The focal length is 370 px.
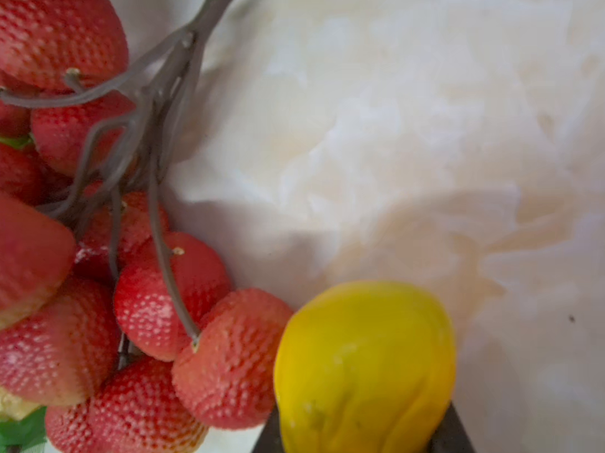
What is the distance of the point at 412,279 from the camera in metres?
0.106

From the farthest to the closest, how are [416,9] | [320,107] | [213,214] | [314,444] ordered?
[213,214] > [320,107] > [416,9] > [314,444]

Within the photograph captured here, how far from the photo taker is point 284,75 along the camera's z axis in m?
0.122

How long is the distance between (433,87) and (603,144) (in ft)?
0.139

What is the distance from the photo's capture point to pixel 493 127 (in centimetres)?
8.8

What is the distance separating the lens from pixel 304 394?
0.072 metres

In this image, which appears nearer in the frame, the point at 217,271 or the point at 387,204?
the point at 387,204

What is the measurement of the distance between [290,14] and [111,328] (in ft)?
0.369

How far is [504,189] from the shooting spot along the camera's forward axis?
0.290ft

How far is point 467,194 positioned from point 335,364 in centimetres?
5.4

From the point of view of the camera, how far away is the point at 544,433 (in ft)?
0.296

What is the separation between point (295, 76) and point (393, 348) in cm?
8.6

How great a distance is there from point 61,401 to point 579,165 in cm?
16.1

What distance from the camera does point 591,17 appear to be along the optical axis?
0.239 ft

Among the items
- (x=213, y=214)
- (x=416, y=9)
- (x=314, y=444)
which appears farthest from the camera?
(x=213, y=214)

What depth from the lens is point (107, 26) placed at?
123 millimetres

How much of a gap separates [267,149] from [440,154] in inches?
2.34

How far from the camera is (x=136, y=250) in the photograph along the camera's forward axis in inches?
5.41

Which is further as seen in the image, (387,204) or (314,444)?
(387,204)

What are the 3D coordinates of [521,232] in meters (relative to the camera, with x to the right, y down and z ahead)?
(0.055, 0.002, 0.087)

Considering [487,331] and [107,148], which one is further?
[107,148]

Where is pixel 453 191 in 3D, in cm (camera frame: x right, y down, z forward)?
(4.1, -0.9, 9.6)

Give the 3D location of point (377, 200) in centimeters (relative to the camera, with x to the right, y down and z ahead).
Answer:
(2.3, -0.7, 10.9)
